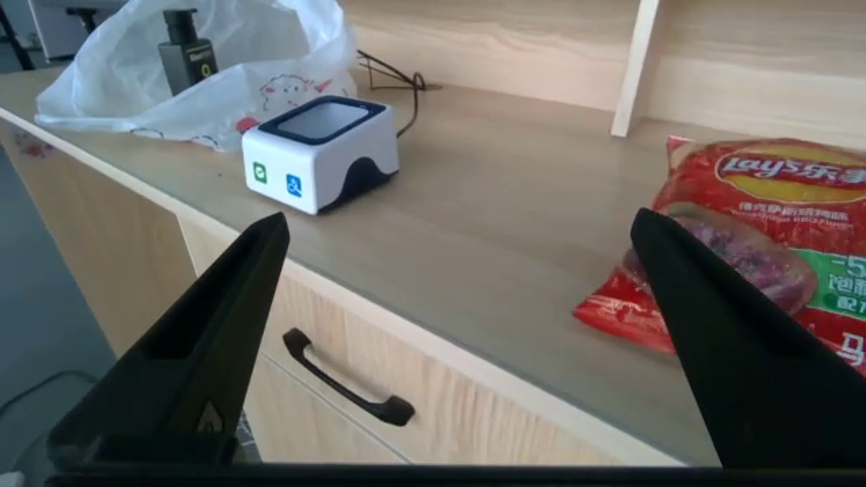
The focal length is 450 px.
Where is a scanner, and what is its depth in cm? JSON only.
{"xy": [321, 153], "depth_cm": 35.0}
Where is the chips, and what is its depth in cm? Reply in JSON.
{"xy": [758, 232], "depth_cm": 22.7}
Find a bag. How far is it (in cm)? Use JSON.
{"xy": [278, 88], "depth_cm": 49.8}
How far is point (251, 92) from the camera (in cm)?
48.0
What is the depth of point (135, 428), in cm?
6.2
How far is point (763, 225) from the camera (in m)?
0.230
